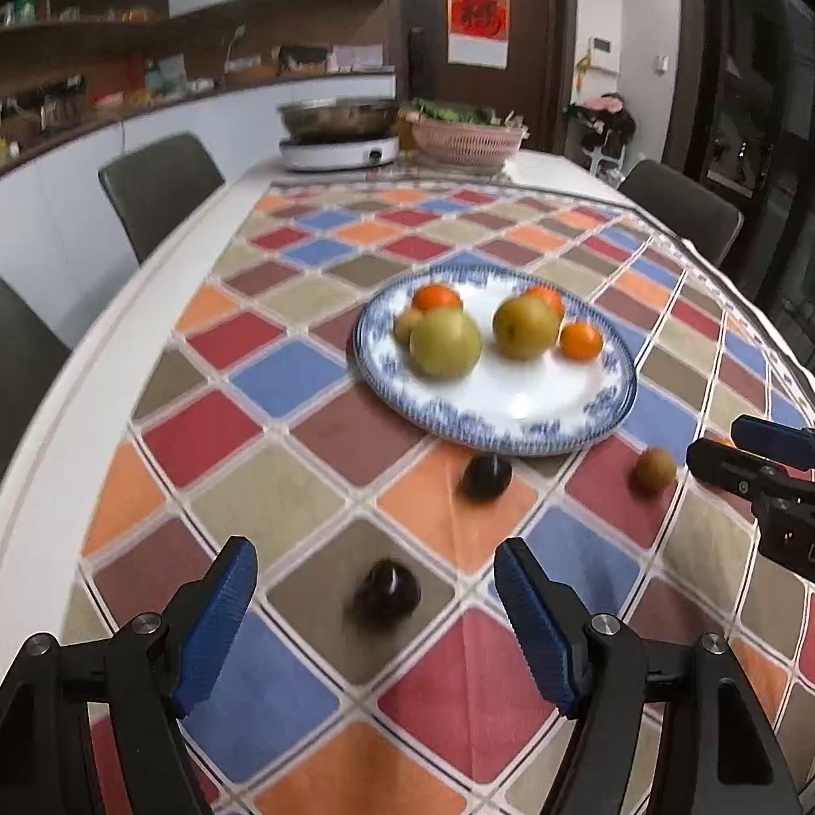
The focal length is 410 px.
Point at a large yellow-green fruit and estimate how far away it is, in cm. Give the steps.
Pixel: (444, 341)
Opposite edges: (409, 343), (482, 343)
Span in the image = 482 - 409 = 73 px
Actual span ≈ 4.8 cm
Distance from the camera = focal length · actual span / span in the image = 410 · 4.8 / 73 = 27.0 cm
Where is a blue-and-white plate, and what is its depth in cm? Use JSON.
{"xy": [551, 404], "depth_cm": 25.7}
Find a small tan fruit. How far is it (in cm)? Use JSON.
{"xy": [404, 323], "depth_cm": 28.7}
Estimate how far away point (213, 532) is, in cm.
20.7
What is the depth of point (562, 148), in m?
1.679
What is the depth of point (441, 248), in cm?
41.7
